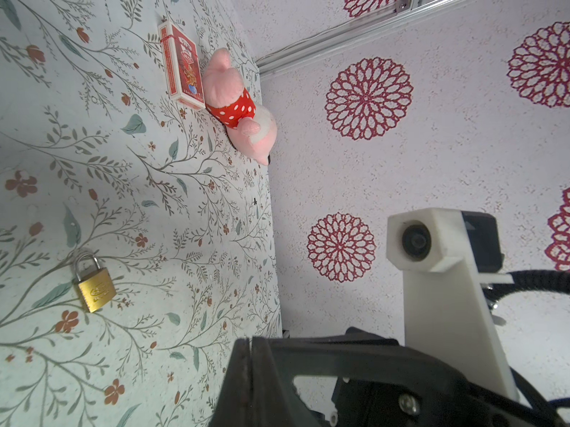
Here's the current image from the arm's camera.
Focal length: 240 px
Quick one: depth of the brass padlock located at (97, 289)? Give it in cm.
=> 19.1
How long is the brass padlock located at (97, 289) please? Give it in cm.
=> 4.2
